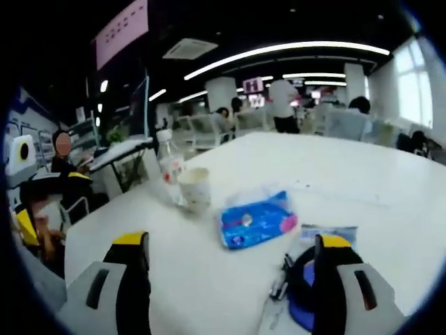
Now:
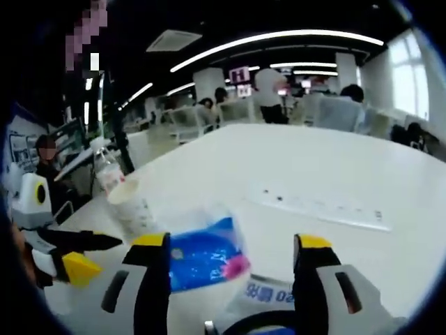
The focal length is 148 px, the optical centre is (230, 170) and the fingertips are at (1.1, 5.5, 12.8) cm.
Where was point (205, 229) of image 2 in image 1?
[267, 200]
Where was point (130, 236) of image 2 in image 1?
[190, 215]
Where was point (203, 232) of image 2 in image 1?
[265, 202]
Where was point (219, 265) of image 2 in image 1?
[278, 224]
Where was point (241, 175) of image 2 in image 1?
[276, 171]
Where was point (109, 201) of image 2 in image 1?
[179, 183]
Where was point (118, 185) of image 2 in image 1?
[183, 172]
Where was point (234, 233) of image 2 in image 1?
[287, 201]
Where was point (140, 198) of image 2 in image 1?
[209, 181]
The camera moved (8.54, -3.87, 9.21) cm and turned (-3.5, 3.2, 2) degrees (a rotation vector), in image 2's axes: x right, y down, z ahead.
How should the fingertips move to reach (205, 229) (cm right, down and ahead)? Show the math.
In image 1: (267, 200)
Lens distortion: too large to triangulate
Estimated depth ≈ 17.4 cm
Right of the camera ≈ -3.1 cm
Down from the camera ≈ 7.5 cm
From the fingertips = (right, down, depth) - fingertips = (-3.1, 7.5, 17.4) - (1.1, 5.5, 12.8) = (-4.2, 2.0, 4.6) cm
If I closed now, would that point be between the fingertips? no
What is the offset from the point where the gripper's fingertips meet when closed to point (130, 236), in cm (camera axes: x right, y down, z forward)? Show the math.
In image 1: (190, 215)
Lens distortion: too large to triangulate
Estimated depth ≈ 20.6 cm
Right of the camera ≈ -18.3 cm
Down from the camera ≈ 12.1 cm
From the fingertips = (right, down, depth) - fingertips = (-18.3, 12.1, 20.6) - (1.1, 5.5, 12.8) = (-19.4, 6.6, 7.8) cm
If I closed now, would that point be between the fingertips? no
